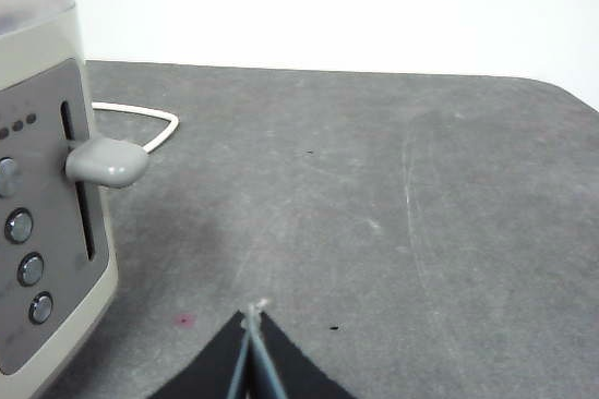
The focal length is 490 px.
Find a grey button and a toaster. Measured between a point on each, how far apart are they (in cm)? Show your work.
Grey button: at (43, 303), depth ≈ 20.8 cm
Toaster: at (11, 262), depth ≈ 18.5 cm
Offset across the image ≈ 1.9 cm
Depth offset = 20.8 - 18.5 = 2.3 cm
Distance = √(offset across the image² + depth offset²) = √(1.9² + 2.3²) = 3.0 cm
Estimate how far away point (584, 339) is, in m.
0.292
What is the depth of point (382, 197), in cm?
42.2
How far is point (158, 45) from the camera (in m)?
0.721
